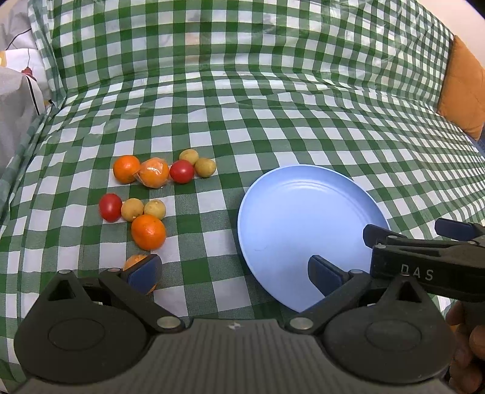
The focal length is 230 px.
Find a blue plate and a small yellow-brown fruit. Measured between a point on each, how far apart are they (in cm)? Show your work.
Blue plate: pixel (299, 212), depth ≈ 27.3 cm
Small yellow-brown fruit: pixel (204, 166), depth ≈ 28.8 cm
Gap in the image plane ≈ 13.3 cm
Depth gap = 28.8 − 27.3 = 1.5 cm
Straight-line distance = √(gap in the image plane² + depth gap²) = √(13.3² + 1.5²) = 13.4 cm
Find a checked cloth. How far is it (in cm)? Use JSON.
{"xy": [261, 85], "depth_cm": 44.8}
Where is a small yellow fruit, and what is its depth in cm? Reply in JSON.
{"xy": [132, 208], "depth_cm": 23.4}
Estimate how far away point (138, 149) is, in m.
0.316
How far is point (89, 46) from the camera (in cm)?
33.6
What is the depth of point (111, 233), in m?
0.233
